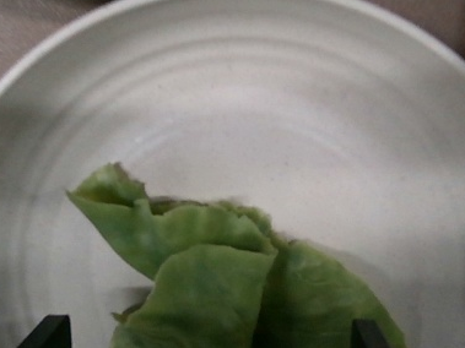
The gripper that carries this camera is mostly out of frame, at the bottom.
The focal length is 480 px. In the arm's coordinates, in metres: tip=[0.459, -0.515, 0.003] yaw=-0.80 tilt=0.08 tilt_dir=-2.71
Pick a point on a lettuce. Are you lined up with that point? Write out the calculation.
Lettuce: pixel (238, 340)
Where the gripper would land: (212, 341)
Error right in the picture ~ 0.010 m
Error up in the picture ~ 0.007 m
Picture right, in the arm's axes = (cos(yaw), sin(yaw)) = (cos(-0.80), sin(-0.80)) = (0.697, -0.717)
Picture up, in the arm's axes = (-sin(yaw), cos(yaw)) = (0.717, 0.697)
Move = error right * picture right + error up * picture up = 0.010 * (0.697, -0.717) + 0.007 * (0.717, 0.697) = (0.012, -0.002) m
Target = tip + move = (0.459, -0.515) + (0.012, -0.002) = (0.471, -0.517) m
Distance to move = sqrt(0.012**2 + (-0.002)**2) = 0.012 m
Lined up (within 0.02 m)? 0.012 < 0.02, so yes
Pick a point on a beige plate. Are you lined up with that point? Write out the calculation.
Beige plate: pixel (336, 131)
Where the gripper would land: (212, 341)
Error right in the picture ~ 0.042 m
Error up in the picture ~ 0.072 m
Picture right, in the arm's axes = (cos(yaw), sin(yaw)) = (cos(-0.80), sin(-0.80)) = (0.697, -0.717)
Picture up, in the arm's axes = (-sin(yaw), cos(yaw)) = (0.717, 0.697)
Move = error right * picture right + error up * picture up = 0.042 * (0.697, -0.717) + 0.072 * (0.717, 0.697) = (0.081, 0.020) m
Target = tip + move = (0.459, -0.515) + (0.081, 0.020) = (0.540, -0.495) m
Distance to move = sqrt(0.081**2 + 0.020**2) = 0.083 m
Lined up (within 0.02 m)? 0.083 >= 0.02, so no
